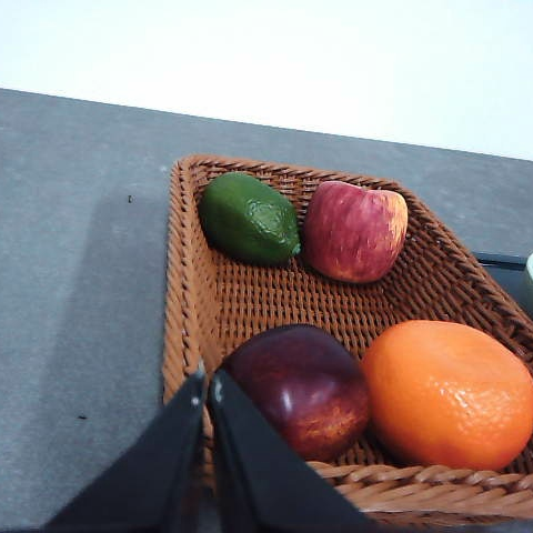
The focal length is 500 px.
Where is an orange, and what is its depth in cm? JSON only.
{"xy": [449, 393], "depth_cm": 21.2}
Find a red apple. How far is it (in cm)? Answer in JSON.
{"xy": [354, 232], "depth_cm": 33.6}
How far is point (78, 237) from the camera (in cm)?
39.5
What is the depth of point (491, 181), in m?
0.670
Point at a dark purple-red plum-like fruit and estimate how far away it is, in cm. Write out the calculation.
Pixel: (304, 389)
Endpoints: (264, 333), (355, 440)
Span in the image = sqrt((355 - 264)^2 + (440 - 333)^2) = 140 px
Actual span ≈ 5.7 cm
Distance from the camera = focal length * actual span / span in the image = 500 * 5.7 / 140 = 20.4 cm
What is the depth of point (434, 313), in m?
0.326
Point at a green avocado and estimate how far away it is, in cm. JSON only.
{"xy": [249, 218], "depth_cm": 35.0}
